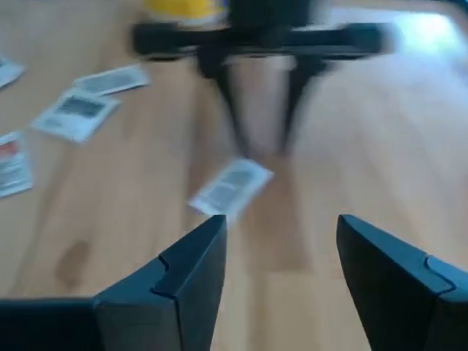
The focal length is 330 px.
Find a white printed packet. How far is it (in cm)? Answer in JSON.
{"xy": [122, 79], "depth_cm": 31.8}
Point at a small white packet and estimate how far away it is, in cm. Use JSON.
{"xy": [2, 159], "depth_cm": 24.5}
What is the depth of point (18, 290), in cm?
20.0
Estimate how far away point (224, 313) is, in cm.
20.6
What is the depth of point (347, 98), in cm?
33.9
